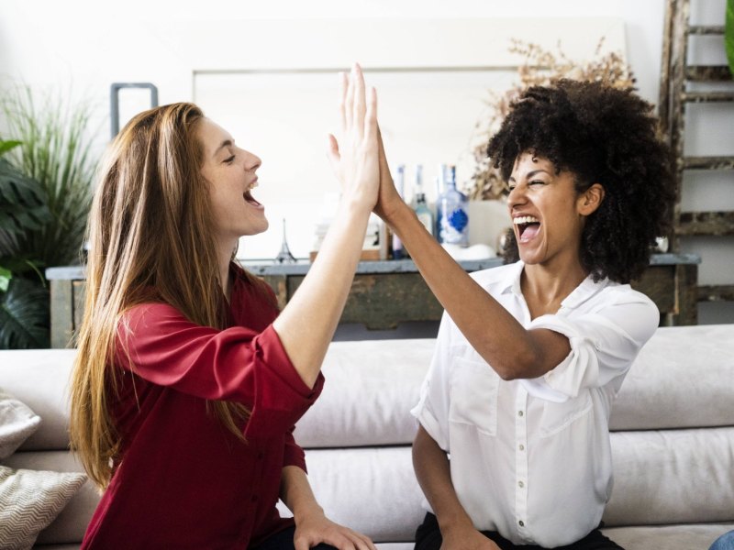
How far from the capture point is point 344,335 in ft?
11.6

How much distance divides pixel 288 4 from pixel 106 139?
1033 millimetres

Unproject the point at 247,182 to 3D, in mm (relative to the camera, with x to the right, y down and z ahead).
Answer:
(-210, -161, 1328)

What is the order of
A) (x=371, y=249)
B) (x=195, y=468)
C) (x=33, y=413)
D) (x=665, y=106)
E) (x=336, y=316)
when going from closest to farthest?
(x=336, y=316), (x=195, y=468), (x=33, y=413), (x=371, y=249), (x=665, y=106)

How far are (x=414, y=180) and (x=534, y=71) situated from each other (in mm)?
732

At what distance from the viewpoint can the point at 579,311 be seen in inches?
54.4

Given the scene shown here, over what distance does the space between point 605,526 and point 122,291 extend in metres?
1.23

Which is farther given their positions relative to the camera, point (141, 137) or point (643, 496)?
point (643, 496)

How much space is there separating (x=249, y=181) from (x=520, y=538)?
79cm

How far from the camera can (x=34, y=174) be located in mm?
3303

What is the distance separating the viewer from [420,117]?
11.3ft

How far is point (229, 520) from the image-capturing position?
1.21 m

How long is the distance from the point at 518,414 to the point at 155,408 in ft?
2.03

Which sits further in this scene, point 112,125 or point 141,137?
point 112,125

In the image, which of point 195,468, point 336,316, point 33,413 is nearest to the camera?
point 336,316

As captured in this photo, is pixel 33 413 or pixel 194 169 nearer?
pixel 194 169

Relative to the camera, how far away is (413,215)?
1178 millimetres

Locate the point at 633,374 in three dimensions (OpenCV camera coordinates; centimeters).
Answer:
(66, 25, 187)

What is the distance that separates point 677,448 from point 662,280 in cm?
125

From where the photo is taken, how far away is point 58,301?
9.43 ft

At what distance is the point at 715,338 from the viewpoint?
2070 mm

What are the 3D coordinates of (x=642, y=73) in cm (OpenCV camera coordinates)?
(129, -94, 355)

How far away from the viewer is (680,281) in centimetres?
292
